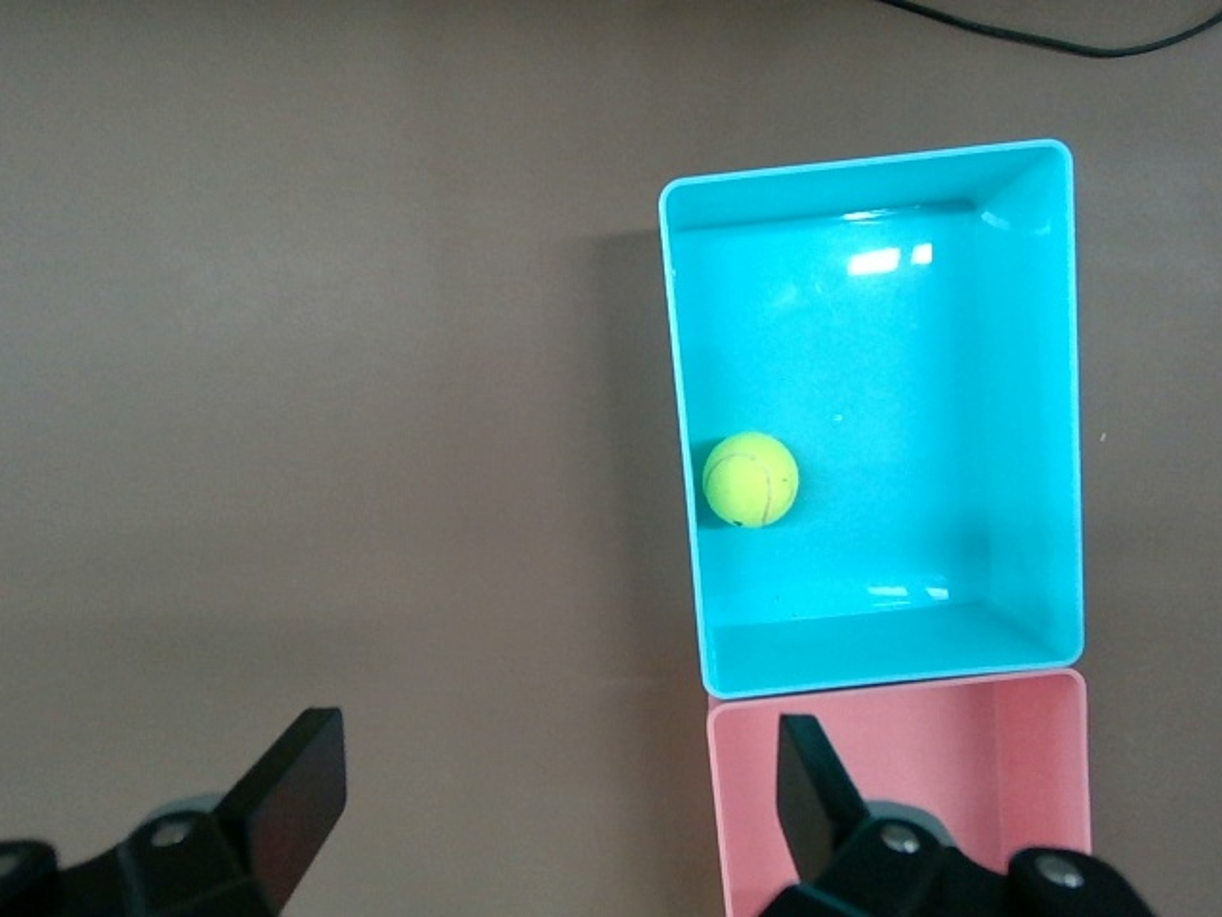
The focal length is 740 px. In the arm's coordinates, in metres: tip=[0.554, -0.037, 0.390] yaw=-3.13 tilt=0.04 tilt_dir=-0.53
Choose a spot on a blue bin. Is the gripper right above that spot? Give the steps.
Blue bin: at (860, 170)
Where the gripper would land: (612, 494)
Offset right in the picture: about 0.149 m
Offset up in the picture: about 0.199 m
Picture right, in the arm's axes = (cos(yaw), sin(yaw)) = (cos(-3.13), sin(-3.13)) = (-1.000, -0.012)
Picture up, in the arm's axes = (-sin(yaw), cos(yaw)) = (0.012, -1.000)
Move = offset right * picture right + offset up * picture up = 0.149 * (-1.000, -0.012) + 0.199 * (0.012, -1.000) = (-0.147, -0.201) m
Goal = tip + move = (0.554, -0.037) + (-0.147, -0.201) = (0.407, -0.238) m
Distance to move = sqrt((-0.147)^2 + (-0.201)^2) = 0.249 m
Lined up (within 0.02 m)? 0.249 >= 0.02, so no
